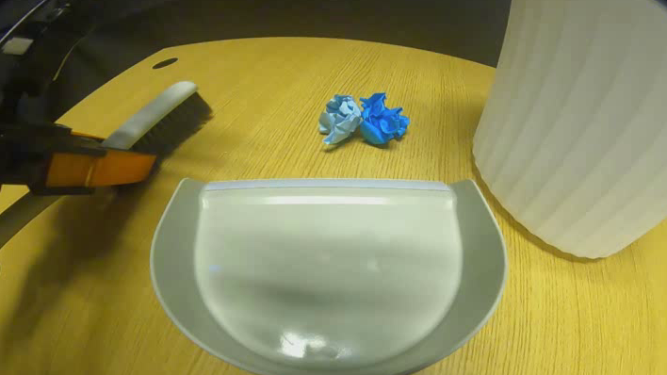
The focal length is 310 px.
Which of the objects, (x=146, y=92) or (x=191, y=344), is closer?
(x=191, y=344)

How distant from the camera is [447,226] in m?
0.176

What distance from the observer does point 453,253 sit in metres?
0.164

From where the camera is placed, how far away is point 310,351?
12.9cm

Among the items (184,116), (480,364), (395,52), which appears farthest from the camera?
(395,52)

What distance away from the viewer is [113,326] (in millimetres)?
137

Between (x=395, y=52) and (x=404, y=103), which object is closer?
(x=404, y=103)

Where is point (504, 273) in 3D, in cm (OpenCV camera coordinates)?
(8.5, 4.4, 12.6)

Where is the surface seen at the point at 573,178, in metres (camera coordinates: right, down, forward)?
(0.145, -0.016, 0.143)

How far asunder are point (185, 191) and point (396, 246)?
0.443 feet

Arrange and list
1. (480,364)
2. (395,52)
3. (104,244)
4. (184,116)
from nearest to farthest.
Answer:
(480,364) → (104,244) → (184,116) → (395,52)

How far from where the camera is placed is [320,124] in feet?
0.842

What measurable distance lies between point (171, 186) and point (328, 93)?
0.627ft

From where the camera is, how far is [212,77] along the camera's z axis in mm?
361

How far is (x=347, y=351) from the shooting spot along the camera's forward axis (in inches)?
5.07

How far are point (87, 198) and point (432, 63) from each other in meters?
0.467

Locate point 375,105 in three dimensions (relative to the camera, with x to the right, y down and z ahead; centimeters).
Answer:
(3.4, -7.9, 24.4)

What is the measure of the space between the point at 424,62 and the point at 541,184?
1.019 ft

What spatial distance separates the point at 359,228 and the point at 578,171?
14.4 centimetres

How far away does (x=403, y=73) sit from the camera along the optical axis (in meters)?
0.363

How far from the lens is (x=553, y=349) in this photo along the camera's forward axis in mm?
130

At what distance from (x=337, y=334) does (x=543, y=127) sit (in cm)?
18.2

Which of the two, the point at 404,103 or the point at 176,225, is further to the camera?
the point at 404,103
